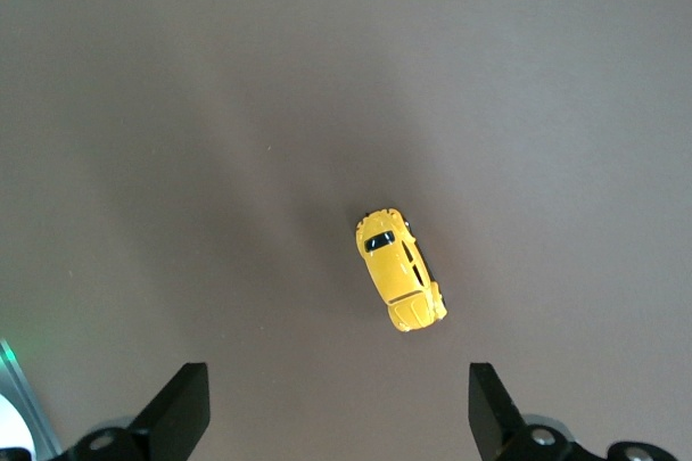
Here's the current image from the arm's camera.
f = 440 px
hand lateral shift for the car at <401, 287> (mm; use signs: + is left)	-36
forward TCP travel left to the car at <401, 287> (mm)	183
